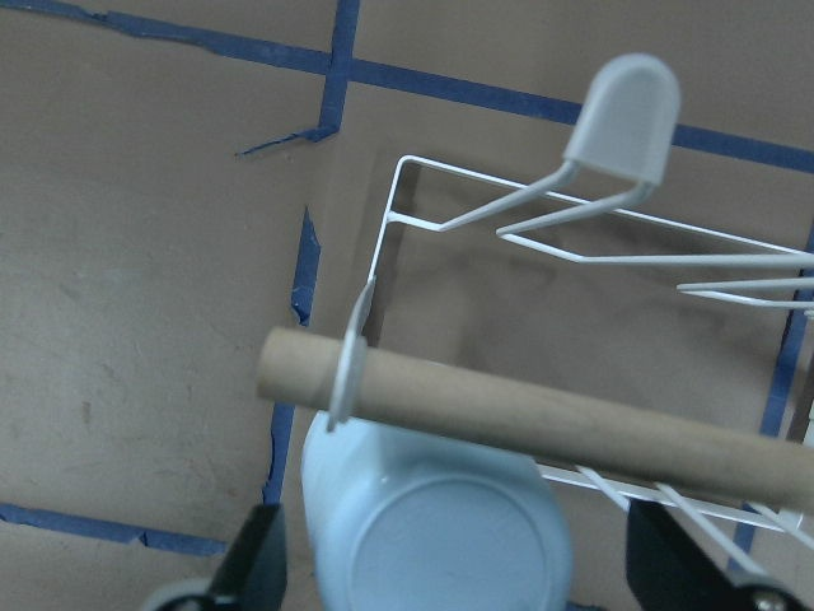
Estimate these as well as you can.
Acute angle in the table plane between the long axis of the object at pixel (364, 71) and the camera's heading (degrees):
78°
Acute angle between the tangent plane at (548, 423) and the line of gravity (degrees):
77°
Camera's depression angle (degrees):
83°
